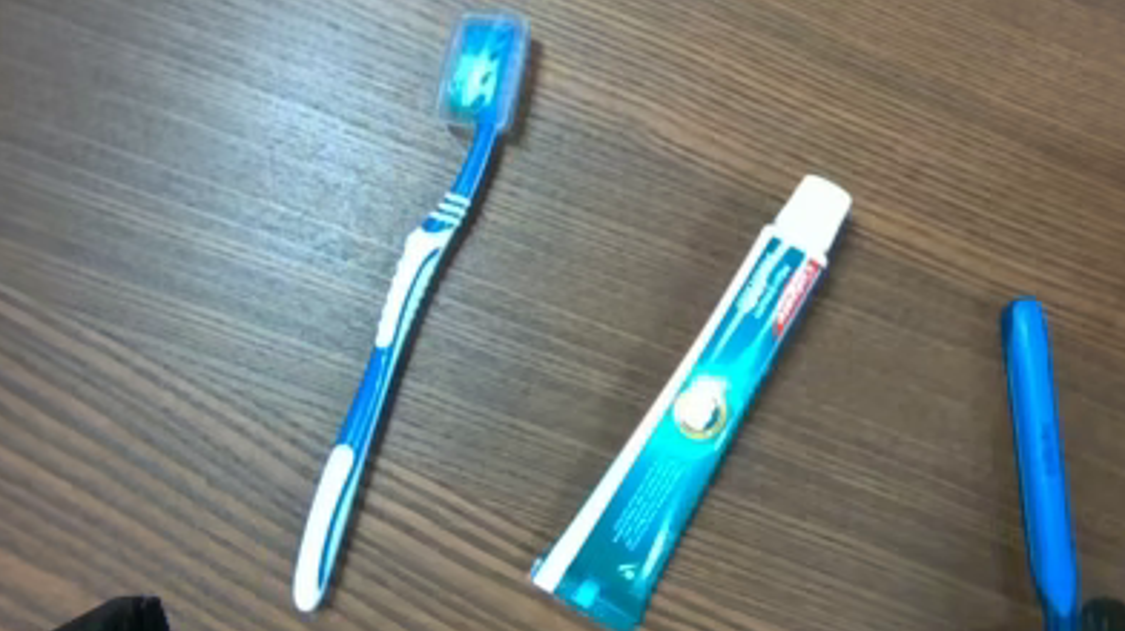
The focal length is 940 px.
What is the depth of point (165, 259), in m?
0.28
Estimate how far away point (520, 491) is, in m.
0.28
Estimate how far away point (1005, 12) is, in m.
0.29
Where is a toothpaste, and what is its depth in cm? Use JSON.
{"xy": [601, 566], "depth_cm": 27.0}
